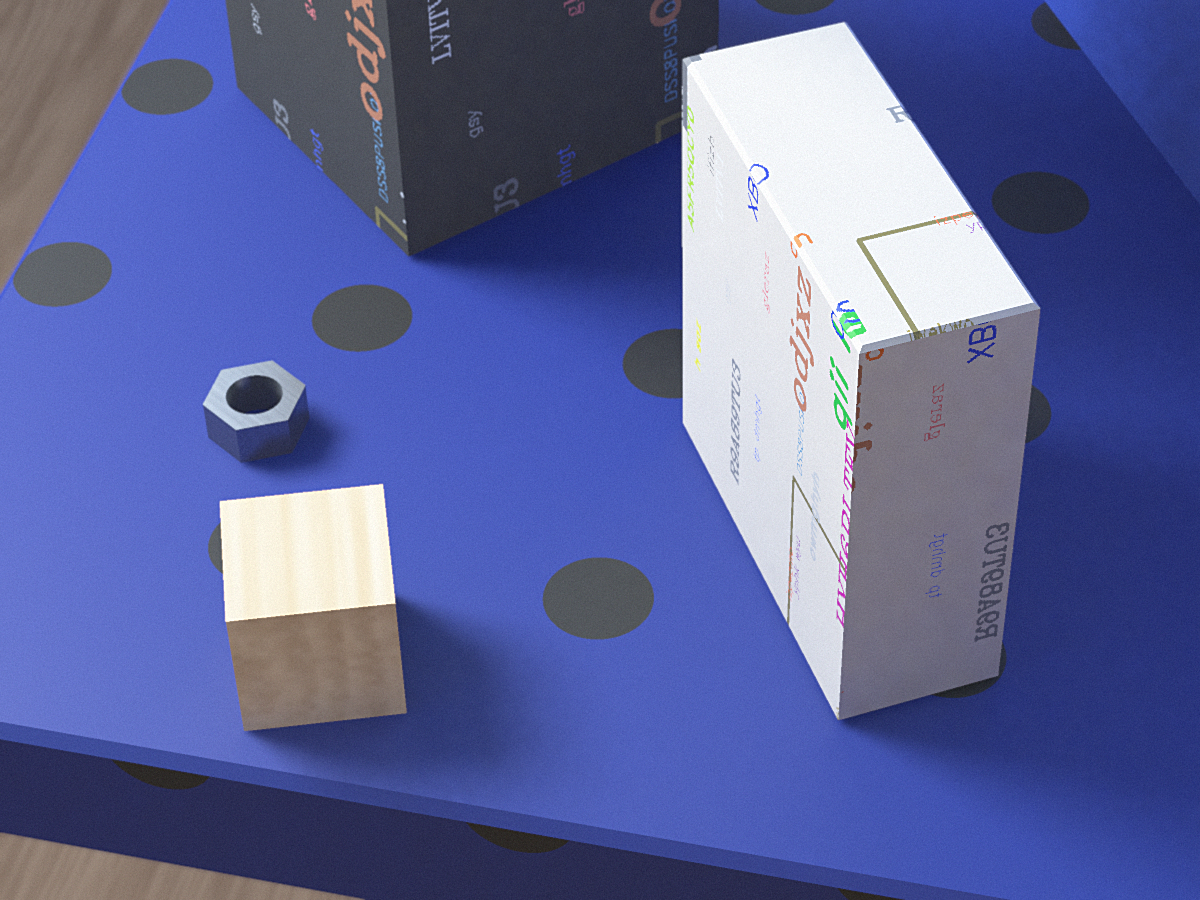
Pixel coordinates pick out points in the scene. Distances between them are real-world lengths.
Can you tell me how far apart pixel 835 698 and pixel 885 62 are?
17.6 centimetres

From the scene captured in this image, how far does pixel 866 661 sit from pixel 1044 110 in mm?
165

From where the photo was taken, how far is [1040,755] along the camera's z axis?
1.520 ft

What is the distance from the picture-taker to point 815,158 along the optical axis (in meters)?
0.44

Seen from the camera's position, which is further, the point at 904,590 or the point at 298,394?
the point at 298,394

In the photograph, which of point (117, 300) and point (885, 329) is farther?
point (117, 300)

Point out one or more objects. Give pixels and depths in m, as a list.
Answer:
- nut (252, 395): 0.522 m

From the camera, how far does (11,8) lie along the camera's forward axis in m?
1.89

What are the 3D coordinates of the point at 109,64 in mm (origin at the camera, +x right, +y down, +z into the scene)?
(-313, -246, 1845)

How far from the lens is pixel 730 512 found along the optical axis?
50.2cm

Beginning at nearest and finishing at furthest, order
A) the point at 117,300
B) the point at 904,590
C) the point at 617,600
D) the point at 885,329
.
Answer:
1. the point at 885,329
2. the point at 904,590
3. the point at 617,600
4. the point at 117,300

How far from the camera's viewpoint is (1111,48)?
1.910 ft

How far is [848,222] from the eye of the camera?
0.43m

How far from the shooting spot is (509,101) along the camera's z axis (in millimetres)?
544

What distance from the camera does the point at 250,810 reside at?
0.47m

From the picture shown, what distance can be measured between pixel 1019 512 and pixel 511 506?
0.09 meters

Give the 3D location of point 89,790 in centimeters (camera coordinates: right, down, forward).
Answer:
(-8.4, 5.6, 47.7)

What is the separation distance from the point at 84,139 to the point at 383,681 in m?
1.37
